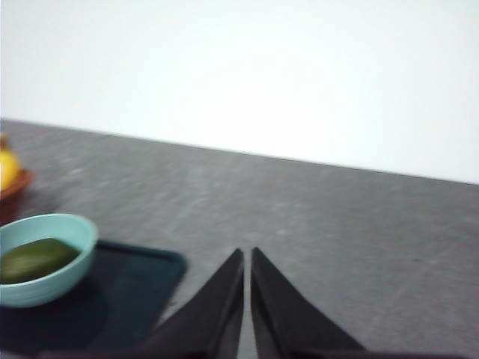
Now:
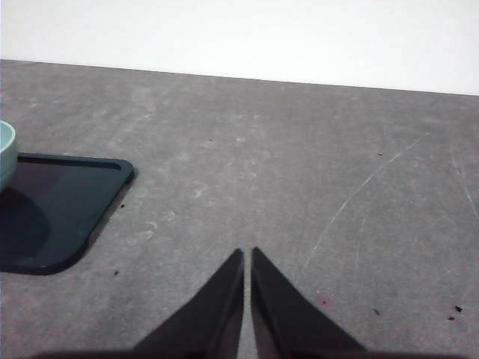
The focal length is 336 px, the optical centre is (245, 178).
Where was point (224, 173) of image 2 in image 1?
hidden
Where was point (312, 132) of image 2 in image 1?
[350, 228]
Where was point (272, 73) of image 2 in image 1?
[315, 156]
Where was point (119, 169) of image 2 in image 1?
[173, 261]
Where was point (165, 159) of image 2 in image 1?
[212, 252]
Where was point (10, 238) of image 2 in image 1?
[83, 330]
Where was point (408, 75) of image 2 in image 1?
[450, 166]
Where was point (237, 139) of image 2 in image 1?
[279, 232]
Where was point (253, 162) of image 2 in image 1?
[291, 261]
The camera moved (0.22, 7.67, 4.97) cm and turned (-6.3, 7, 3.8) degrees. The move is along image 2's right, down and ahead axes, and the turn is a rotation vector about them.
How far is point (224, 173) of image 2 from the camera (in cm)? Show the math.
In image 1: hidden, so can't triangulate
Estimated depth: about 38.7 cm
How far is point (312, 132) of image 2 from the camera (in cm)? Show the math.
In image 1: (350, 228)
Lens distortion: small
Corrected for the turn = (350, 228) rotated by (6.3, -7, -3.8) degrees = (307, 184)
Parallax in y = 184 - 132 = 52 px
Pixels from centre = 184 - 178 = 6 px
Depth = (focal length * move down - pixels from centre * move ahead) / parallax = (336 * 7.67 - 6 * 4.97) / 52 = (2577.12 - 29.82) / 52 = 2547.3 / 52 = 49.0 cm
